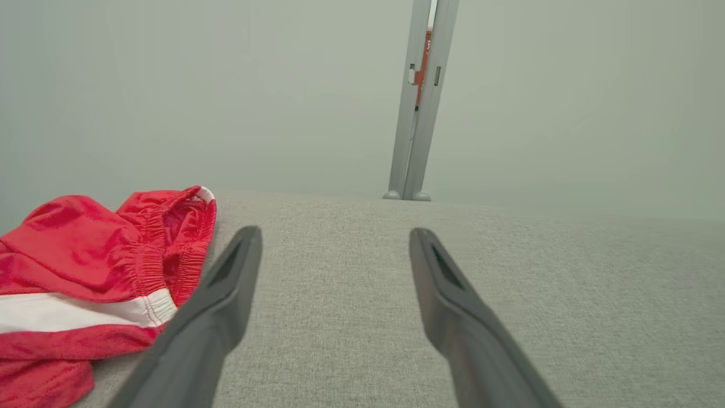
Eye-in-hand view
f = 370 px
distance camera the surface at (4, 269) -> around 0.213 metres
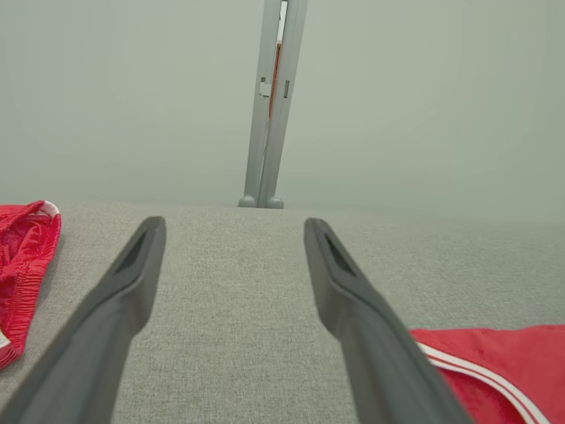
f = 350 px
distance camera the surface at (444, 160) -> around 0.875 metres
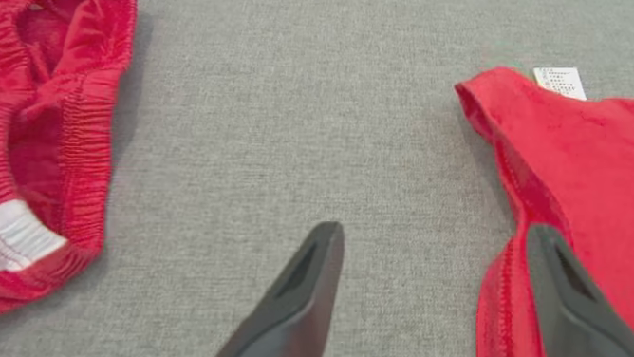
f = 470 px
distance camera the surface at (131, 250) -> around 0.201 metres
